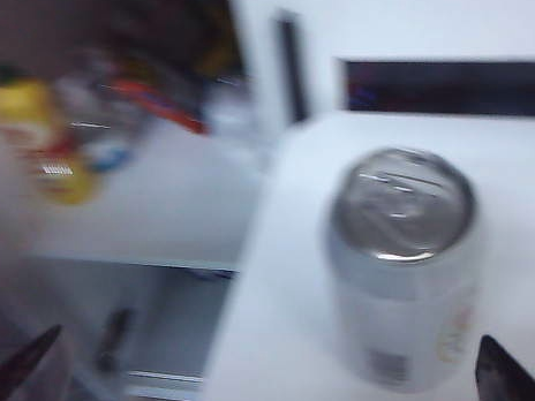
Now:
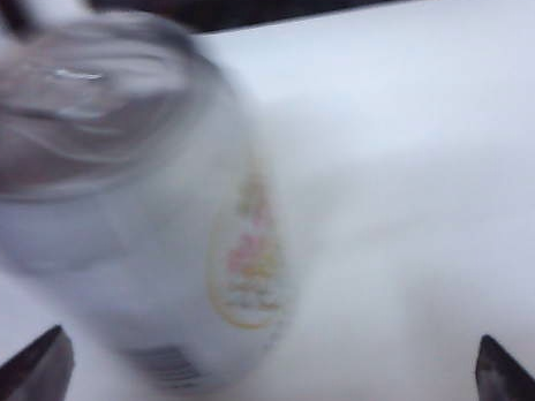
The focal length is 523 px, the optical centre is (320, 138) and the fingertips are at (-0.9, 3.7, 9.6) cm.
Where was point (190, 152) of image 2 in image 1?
[460, 254]
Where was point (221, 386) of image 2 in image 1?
[412, 390]
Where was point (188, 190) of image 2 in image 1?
[454, 278]
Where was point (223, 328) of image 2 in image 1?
[433, 359]
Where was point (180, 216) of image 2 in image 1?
[445, 290]
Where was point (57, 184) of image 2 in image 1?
[384, 251]
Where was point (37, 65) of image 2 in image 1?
[369, 173]
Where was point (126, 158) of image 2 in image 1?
[423, 247]
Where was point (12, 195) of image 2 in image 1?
[361, 249]
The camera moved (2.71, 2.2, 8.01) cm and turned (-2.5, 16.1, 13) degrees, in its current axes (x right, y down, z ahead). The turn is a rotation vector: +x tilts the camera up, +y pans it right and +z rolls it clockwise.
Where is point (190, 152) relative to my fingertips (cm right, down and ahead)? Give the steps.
Same point in image 1: (460, 254)
Lens distortion: small
Without the rotation = (460, 254) rotated by (2.5, -16.1, -13) degrees = (329, 210)
Shift in x = 329 - 190 = 139 px
Pixels from centre = 329 - 320 = 9 px
Depth = (focal length * move right - pixels from centre * move ahead) / shift = (523 * 2.71 - 9 * 8.01) / 139 = (1417.33 - 72.09) / 139 = 1345.24 / 139 = 9.7 cm
Right of the camera = (x - centre x) * depth / focal length = (190 - 320) * 9.7 / 523 = -2.4 cm
Down from the camera = (y - centre y) * depth / focal length = (152 - 138) * 9.7 / 523 = 0.3 cm
Offset = (right, down, depth) - fingertips = (-2.4, 0.3, 9.7) - (-0.9, 3.7, 9.6) = (-1.5, -3.4, 0.1) cm
Would the fingertips close on that exact spot? no
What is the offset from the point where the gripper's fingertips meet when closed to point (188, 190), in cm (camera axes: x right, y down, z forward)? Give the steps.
Same point in image 1: (454, 278)
Lens distortion: small
Without the rotation = (454, 278) rotated by (2.5, -16.1, -13) degrees = (329, 233)
Shift in x = 329 - 188 = 141 px
Pixels from centre = 329 - 320 = 9 px
Depth = (focal length * move right - pixels from centre * move ahead) / shift = (523 * 2.71 - 9 * 8.01) / 141 = (1417.33 - 72.09) / 141 = 1345.24 / 141 = 9.5 cm
Right of the camera = (x - centre x) * depth / focal length = (188 - 320) * 9.5 / 523 = -2.4 cm
Down from the camera = (y - centre y) * depth / focal length = (190 - 138) * 9.5 / 523 = 0.9 cm
Offset = (right, down, depth) - fingertips = (-2.4, 0.9, 9.5) - (-0.9, 3.7, 9.6) = (-1.5, -2.8, -0.1) cm
Would the fingertips close on that exact spot? no
